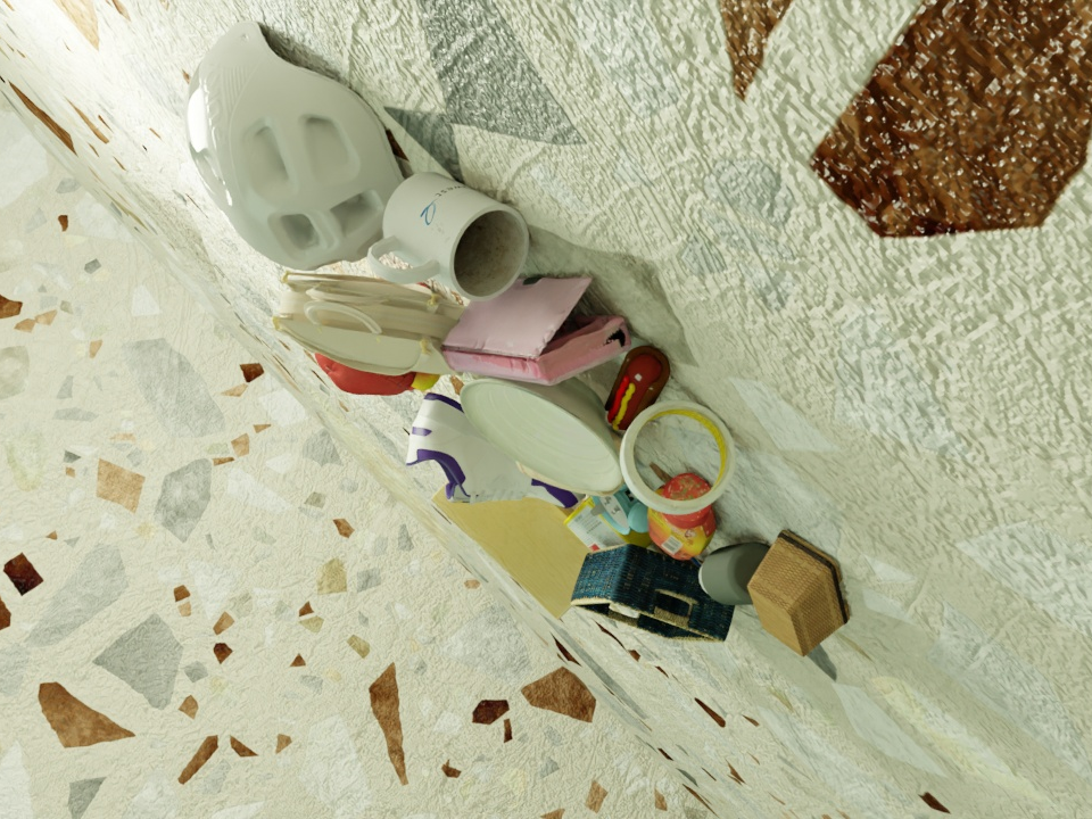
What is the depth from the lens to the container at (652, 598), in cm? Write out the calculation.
Edge pixels: (580, 568), (733, 614)
Real size across the view ≈ 18.8 cm
Apparent size = √((733 − 580)² + (614 − 568)²) = 160 px
Focal length ≈ 1040 px
Distance = focal length × real size / apparent size = 1040 × 18.8 / 160 = 122.2 cm
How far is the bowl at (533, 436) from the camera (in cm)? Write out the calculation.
Edge pixels: (463, 385), (622, 485)
Real size across the view ≈ 18.1 cm
Apparent size = √((622 − 463)² + (485 − 385)²) = 188 px
Distance = focal length × real size / apparent size = 1040 × 18.1 / 188 = 100.1 cm
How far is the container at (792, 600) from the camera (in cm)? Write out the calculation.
Edge pixels: (760, 561), (847, 621)
Real size across the view ≈ 9.7 cm
Apparent size = √((847 − 760)² + (621 − 561)²) = 106 px
Distance = focal length × real size / apparent size = 1040 × 9.7 / 106 = 95.2 cm
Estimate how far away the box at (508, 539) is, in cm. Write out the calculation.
Edge pixels: (439, 491), (567, 609)
Real size across the view ≈ 25.0 cm
Apparent size = √((567 − 439)² + (609 − 491)²) = 174 px
Distance = focal length × real size / apparent size = 1040 × 25.0 / 174 = 149.4 cm
